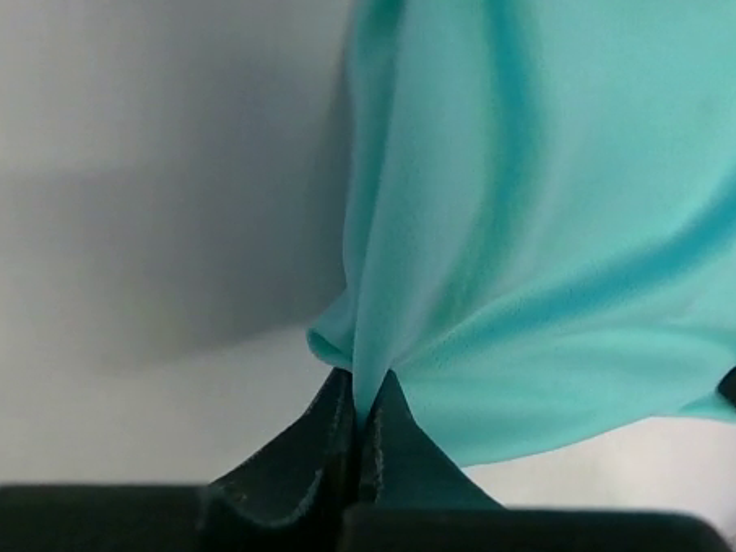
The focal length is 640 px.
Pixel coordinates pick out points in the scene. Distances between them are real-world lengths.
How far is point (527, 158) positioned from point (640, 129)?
1.60 inches

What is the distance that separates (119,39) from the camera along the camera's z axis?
108 millimetres

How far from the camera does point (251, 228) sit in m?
0.14

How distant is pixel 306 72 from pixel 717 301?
0.16 m

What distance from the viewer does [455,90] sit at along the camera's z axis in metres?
0.14

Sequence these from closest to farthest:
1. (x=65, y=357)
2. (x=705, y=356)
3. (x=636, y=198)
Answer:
(x=65, y=357)
(x=636, y=198)
(x=705, y=356)

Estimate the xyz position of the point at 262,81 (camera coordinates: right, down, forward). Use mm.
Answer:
(-20, -37, 123)

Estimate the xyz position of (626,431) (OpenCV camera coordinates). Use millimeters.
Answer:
(127, 76, 303)

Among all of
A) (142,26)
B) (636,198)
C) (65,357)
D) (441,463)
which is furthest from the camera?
(636,198)

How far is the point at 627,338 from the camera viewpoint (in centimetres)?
20.3

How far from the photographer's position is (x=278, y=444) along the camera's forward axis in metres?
0.10

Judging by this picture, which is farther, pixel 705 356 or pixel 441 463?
pixel 705 356

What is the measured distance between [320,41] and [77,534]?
0.11 meters

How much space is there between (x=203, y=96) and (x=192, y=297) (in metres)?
0.04

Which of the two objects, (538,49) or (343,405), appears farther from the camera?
(538,49)

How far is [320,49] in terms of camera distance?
12.5cm

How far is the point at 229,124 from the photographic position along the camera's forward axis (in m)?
0.12

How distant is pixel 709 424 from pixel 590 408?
19.7cm

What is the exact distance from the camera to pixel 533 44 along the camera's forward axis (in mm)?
141

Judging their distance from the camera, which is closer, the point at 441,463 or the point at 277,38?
the point at 441,463

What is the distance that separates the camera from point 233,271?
14.3 cm

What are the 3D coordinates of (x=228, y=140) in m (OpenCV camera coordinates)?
(-0.027, -0.026, 0.126)

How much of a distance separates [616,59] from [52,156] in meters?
0.13
